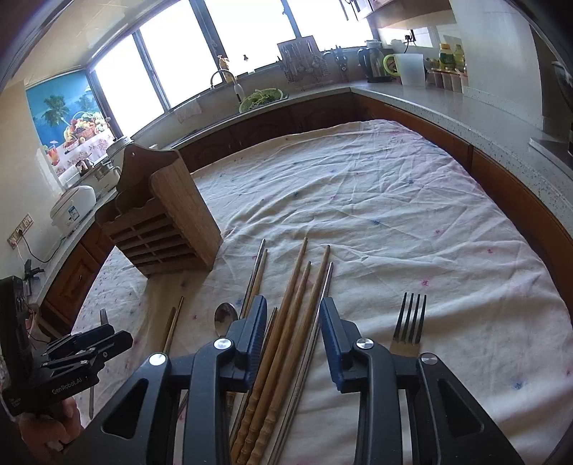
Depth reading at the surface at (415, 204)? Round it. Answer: about 24 centimetres
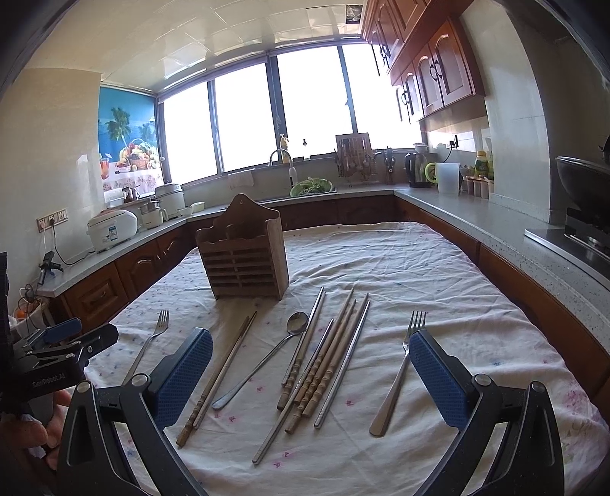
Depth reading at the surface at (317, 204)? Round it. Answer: about 141 centimetres
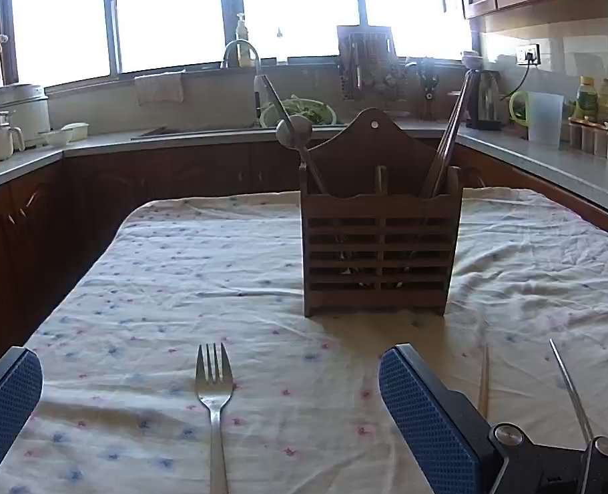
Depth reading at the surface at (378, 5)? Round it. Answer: about 189 centimetres
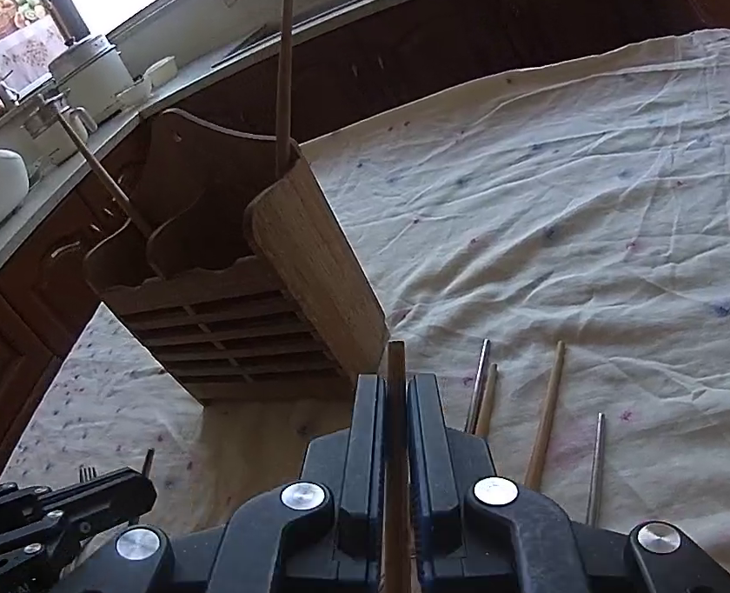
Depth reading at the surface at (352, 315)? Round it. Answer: about 31 centimetres
